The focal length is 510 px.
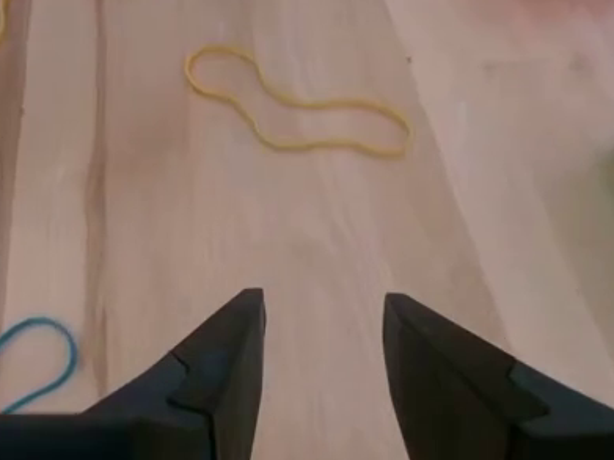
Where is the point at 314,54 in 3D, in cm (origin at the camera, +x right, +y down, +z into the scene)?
(0.5, -11.2, 32.2)

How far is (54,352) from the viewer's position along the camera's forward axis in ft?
0.74

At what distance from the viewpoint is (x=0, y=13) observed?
1.028 feet

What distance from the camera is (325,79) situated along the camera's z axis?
313 millimetres

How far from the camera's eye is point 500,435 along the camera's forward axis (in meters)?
0.06

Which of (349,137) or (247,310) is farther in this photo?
(349,137)

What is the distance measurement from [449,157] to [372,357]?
0.13 meters

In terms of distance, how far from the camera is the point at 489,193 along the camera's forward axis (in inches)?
11.24

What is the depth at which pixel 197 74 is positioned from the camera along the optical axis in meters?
0.31

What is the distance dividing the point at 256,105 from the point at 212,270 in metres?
0.11

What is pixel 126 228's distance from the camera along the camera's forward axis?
0.839 ft

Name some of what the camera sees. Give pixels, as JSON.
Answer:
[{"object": "yellow band", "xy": [294, 102]}]

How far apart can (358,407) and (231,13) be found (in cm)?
25.6

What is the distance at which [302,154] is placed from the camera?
286mm

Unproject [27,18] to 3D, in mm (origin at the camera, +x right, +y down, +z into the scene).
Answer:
(-181, -137, 315)

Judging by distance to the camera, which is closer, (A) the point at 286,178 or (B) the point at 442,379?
(B) the point at 442,379

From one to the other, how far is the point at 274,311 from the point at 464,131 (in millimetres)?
158
